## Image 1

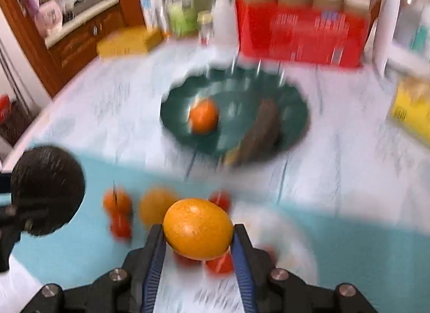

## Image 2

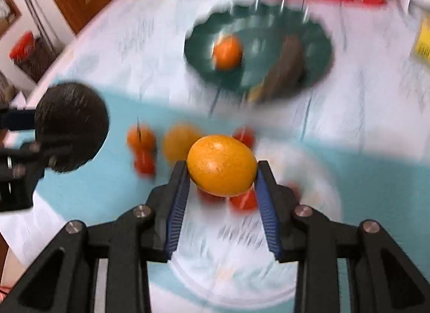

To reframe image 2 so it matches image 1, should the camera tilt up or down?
Up

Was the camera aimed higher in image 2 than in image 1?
No

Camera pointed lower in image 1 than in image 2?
No

